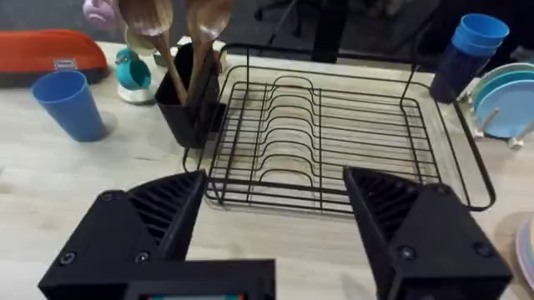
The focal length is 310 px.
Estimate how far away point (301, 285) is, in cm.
39.9
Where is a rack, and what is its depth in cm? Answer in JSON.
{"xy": [312, 123], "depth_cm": 57.5}
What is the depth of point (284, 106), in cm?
60.2
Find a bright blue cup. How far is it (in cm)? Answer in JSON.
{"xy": [60, 90], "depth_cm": 49.9}
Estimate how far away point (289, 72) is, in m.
0.671
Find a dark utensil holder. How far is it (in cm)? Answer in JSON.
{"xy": [193, 121], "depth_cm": 44.2}
